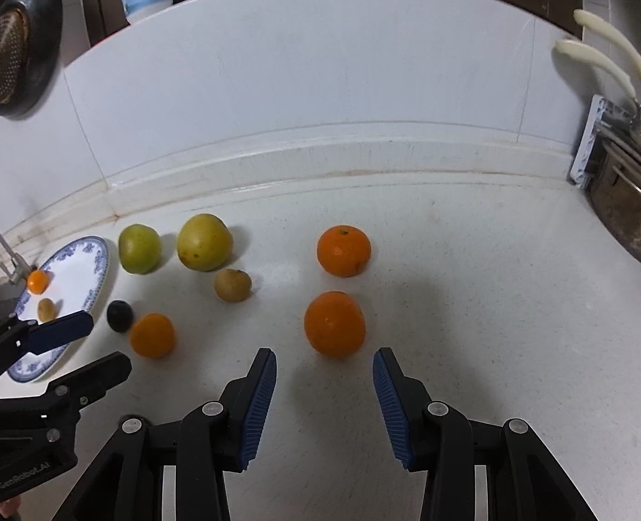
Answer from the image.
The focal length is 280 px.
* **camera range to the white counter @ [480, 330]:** 6.9 inches.
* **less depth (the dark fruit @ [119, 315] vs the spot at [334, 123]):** The dark fruit @ [119, 315].
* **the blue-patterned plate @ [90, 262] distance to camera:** 10.2 inches.
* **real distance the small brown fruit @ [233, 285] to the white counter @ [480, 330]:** 7.1 inches.
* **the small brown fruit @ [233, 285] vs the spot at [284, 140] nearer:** The small brown fruit @ [233, 285].
